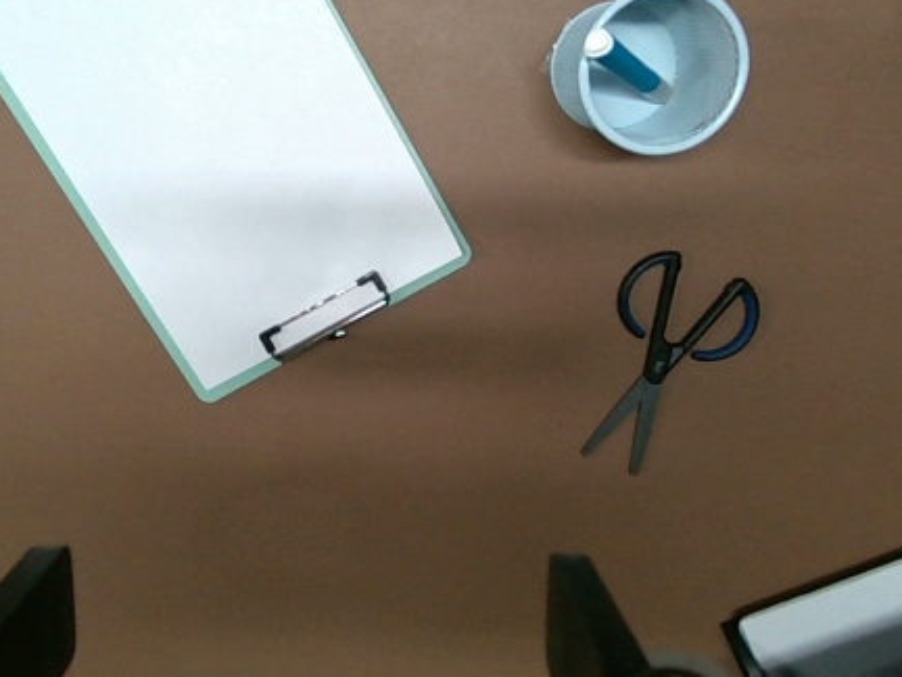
Q1. Along the tool's pointing axis, how far past the tip is the blue marker at column 600, row 47, in inches?
A1. 10.3 in

Q2. how far left-right is the cup at column 660, row 86 relative to the hand
Measure in inches.
A2. Right: 7.8 in

Q3. In the gripper's own coordinates, how far up or down is the cup at column 660, row 86 from its approach axis, in inches?
A3. Up: 5.5 in

Q4. Does the blue marker at column 600, row 47 appear on the left or right relative to the tool tip?
A4. Right

Q5. Say whether I should move up or down, in my camera's view, to point at the blue marker at column 600, row 47.
A5. Up

